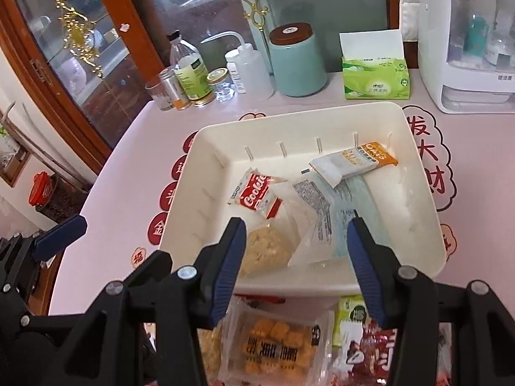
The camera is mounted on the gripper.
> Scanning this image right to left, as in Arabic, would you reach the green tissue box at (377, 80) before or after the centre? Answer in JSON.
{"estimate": "before"}
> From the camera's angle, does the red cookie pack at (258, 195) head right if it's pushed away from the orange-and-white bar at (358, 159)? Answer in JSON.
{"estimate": "no"}
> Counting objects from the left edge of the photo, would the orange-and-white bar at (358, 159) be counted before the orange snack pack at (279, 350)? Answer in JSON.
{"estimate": "no"}
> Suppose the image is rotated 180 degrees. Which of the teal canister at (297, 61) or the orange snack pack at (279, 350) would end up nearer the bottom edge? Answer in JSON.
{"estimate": "the teal canister"}
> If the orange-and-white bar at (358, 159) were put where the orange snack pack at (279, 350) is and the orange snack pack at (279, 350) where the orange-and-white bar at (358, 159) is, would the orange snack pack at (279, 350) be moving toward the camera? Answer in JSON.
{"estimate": "no"}
